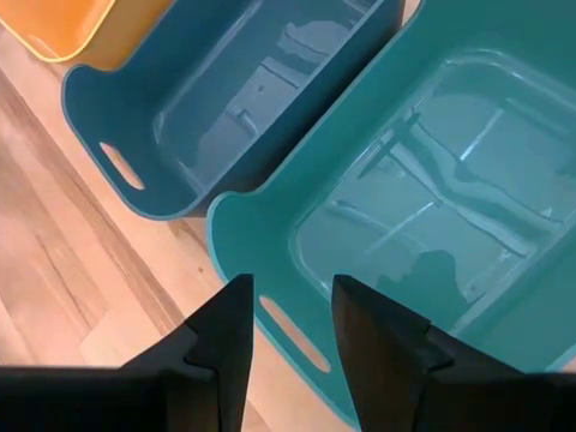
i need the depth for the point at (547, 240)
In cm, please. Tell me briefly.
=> Approximately 21.2 cm.
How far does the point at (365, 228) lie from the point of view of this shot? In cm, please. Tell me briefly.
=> Maybe 24.2 cm.
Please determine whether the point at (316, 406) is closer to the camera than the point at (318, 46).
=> yes
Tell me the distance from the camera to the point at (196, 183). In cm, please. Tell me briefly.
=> About 28.8 cm.
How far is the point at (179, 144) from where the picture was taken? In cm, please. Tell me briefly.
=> I'd say 30.0 cm.
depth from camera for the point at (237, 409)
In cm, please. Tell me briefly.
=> The depth is 7.4 cm.
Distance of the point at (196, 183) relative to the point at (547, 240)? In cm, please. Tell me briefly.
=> It comes to 22.1 cm.
